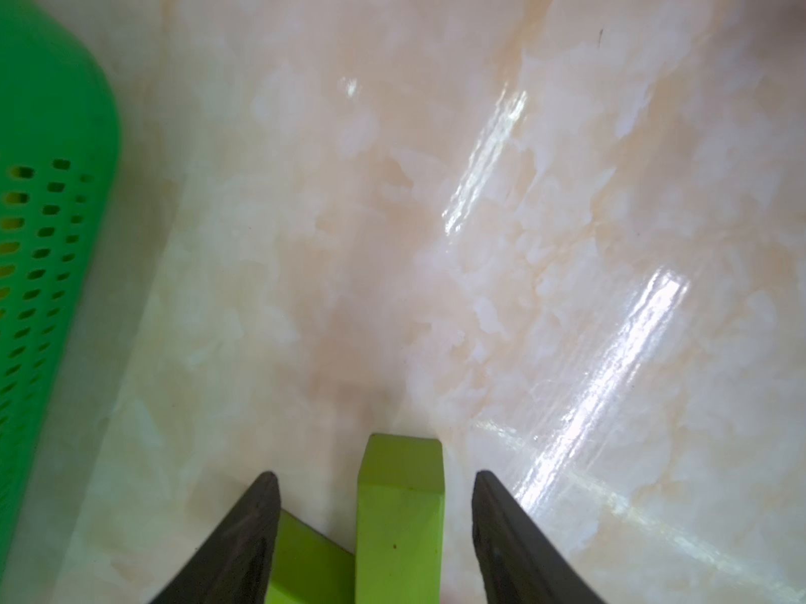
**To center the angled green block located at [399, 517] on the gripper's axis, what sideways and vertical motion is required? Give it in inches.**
Go 0.3in to the right and 1.0in down.

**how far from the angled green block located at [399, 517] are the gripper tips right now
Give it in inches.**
Close to 1.1in.

